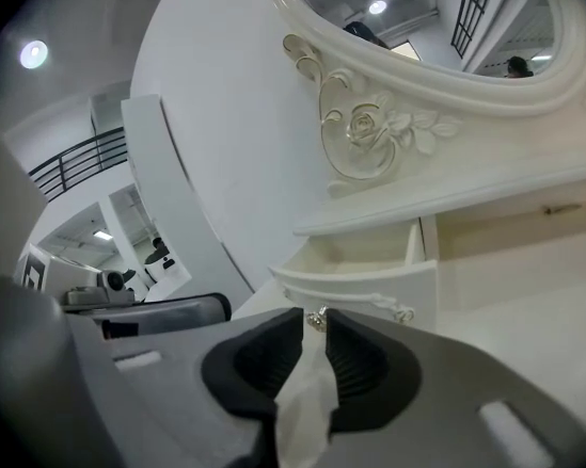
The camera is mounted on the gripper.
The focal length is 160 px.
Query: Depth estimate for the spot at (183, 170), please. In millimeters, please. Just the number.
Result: 834
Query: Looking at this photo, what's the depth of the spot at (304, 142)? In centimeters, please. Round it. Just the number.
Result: 32
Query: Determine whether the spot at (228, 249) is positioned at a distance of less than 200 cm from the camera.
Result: yes
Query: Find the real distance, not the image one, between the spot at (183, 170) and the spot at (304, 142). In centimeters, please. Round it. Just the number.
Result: 87
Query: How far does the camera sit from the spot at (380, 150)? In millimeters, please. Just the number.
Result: 205
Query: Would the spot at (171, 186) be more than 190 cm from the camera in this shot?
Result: no
